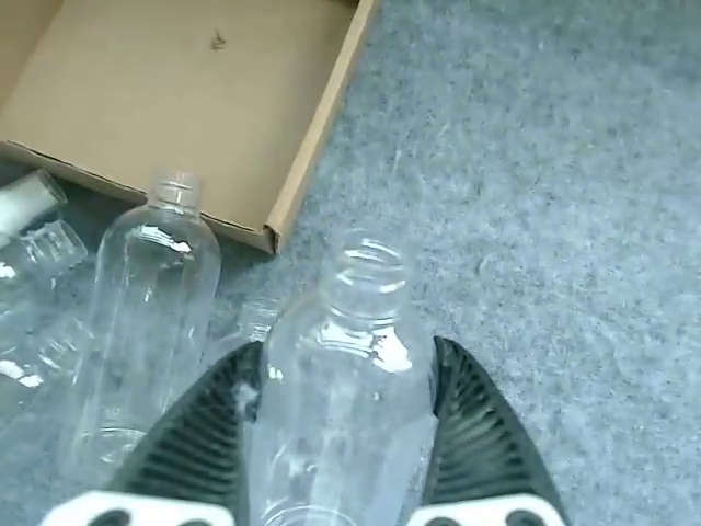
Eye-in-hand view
Question: From this vantage point, how far off is the spot at pixel <481, 443>?
Answer: 3.5 inches

Question: From this vantage point, how far off is the spot at pixel <630, 195>?
Answer: 10.0 inches

Question: From this vantage point, how far off is the spot at pixel <550, 32>?
Answer: 10.7 inches

Question: From this vantage point, how far off is the spot at pixel <650, 147>?
Answer: 10.3 inches

Question: From this vantage point, how far off is the spot at pixel <639, 316>?
Answer: 9.4 inches

